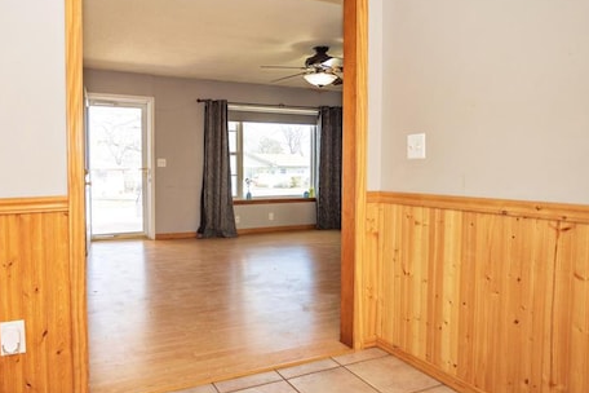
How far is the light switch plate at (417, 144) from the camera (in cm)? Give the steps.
Edges: (416, 133), (416, 159)
Physical size ≈ 13.1 cm
Size in pixels = 159 - 133 = 26 px
Focal length ≈ 420 px
Depth = focal length * physical size / size in pixels = 420 * 13.1 / 26 = 211.6 cm
